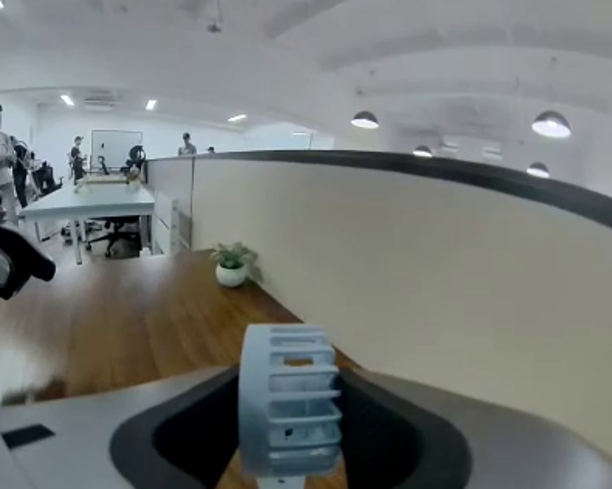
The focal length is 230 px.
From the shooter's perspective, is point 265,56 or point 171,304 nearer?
point 171,304

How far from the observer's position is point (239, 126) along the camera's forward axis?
15.327 feet

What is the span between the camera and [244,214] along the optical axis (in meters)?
0.514

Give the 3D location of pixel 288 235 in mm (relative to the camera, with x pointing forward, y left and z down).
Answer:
(397, 29, -15)

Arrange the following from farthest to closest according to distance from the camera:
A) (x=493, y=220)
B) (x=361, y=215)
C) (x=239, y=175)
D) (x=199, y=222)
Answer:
(x=199, y=222) → (x=239, y=175) → (x=361, y=215) → (x=493, y=220)

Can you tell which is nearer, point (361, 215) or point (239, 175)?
point (361, 215)

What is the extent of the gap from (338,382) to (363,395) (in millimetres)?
16

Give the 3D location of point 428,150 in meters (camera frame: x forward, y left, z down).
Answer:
(4.987, -2.883, -2.212)

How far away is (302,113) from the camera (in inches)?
171.95

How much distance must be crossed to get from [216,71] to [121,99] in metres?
2.007

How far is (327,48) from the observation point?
3444mm

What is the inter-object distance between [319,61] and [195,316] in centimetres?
508.5

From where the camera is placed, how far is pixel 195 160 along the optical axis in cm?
77.3

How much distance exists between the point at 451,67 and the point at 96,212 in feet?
15.934

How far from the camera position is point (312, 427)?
7.5 cm

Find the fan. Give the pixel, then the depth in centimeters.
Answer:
(288, 413), 7.8 centimeters

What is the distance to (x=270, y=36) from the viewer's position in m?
3.404

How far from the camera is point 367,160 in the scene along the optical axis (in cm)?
27.6
